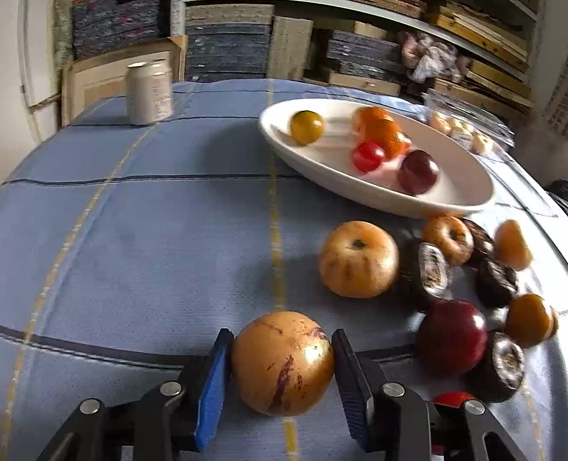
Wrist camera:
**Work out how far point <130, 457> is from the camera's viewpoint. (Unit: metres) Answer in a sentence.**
In this image, the depth of point <130, 457> is roughly 0.078 m.

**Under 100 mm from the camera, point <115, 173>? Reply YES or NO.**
NO

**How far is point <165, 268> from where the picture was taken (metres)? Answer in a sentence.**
In this image, the depth of point <165, 268> is roughly 0.159 m.

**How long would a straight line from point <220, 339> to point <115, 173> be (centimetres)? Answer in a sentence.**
Point <115, 173> lies at a distance from point <220, 339> of about 22.0 cm.

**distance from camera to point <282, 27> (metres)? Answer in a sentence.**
The z-distance from the camera to point <282, 27> is 1.040 m.

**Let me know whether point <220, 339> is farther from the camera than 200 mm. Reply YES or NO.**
NO

